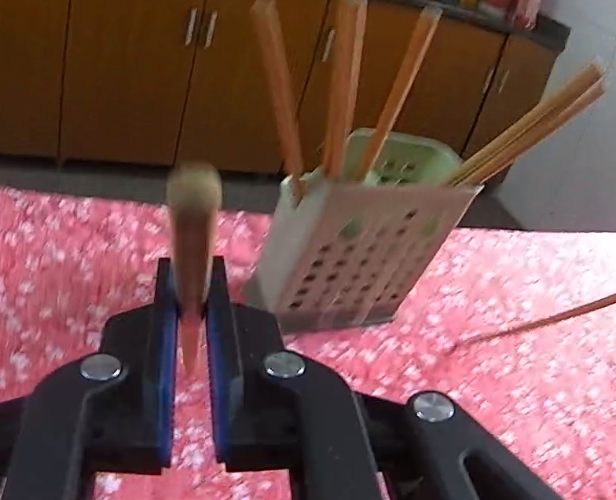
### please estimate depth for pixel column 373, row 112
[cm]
165.4

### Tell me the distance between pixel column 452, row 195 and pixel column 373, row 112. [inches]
55.4

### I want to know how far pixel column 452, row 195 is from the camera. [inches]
12.7

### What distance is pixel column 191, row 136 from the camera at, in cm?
146.9

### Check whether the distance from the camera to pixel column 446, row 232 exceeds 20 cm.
Yes

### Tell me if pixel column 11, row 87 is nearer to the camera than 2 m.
Yes

